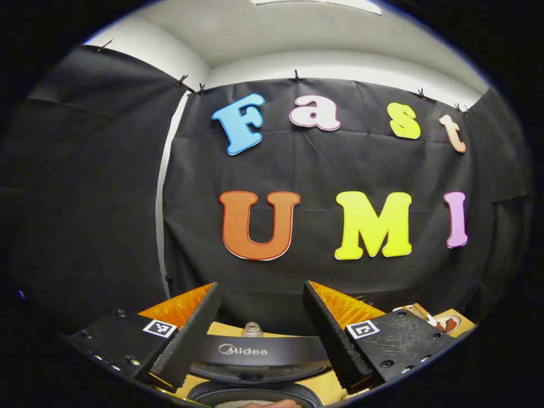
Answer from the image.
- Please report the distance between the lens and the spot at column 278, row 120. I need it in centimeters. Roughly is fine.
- roughly 68 centimeters
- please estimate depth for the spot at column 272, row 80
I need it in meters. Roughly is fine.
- roughly 0.72 meters
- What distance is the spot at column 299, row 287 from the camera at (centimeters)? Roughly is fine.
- roughly 58 centimeters
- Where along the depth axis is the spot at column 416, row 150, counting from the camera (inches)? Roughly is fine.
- roughly 22 inches
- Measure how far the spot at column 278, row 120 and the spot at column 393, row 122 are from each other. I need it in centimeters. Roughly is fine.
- roughly 52 centimeters
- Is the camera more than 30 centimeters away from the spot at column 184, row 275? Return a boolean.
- true
